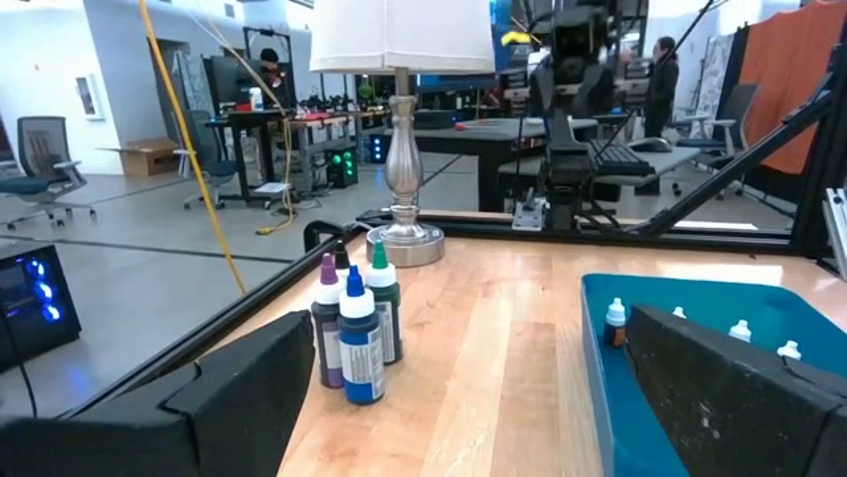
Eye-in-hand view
* **the small bottle at pixel (384, 285) lateral offset from jaws:** 5.0 centimeters left.
